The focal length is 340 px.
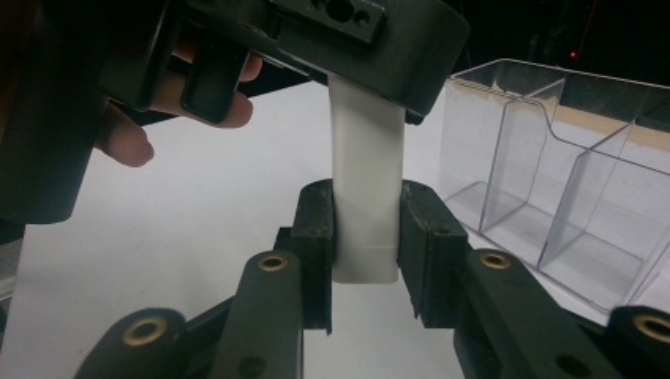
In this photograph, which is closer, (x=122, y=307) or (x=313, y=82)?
(x=122, y=307)

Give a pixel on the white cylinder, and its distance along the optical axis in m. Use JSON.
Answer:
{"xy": [365, 182], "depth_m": 0.084}

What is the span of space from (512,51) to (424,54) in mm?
1675

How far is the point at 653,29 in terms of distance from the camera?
1.248 m

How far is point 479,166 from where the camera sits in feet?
0.714

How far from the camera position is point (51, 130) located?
0.122 m

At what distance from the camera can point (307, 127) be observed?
0.411m

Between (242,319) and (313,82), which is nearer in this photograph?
(242,319)

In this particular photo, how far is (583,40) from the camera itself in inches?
53.46

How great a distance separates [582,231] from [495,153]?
59mm

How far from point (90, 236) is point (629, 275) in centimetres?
35.3

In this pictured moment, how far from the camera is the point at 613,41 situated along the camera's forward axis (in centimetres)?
133.5

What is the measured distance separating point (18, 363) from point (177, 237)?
109 mm

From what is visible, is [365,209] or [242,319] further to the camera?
[365,209]

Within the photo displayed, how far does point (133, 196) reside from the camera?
1.028 feet

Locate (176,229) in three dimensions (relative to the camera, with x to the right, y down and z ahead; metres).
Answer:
(-0.124, 0.031, 0.269)

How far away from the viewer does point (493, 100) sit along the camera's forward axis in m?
0.190

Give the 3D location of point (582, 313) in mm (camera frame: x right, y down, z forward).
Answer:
(135, 67, 185)
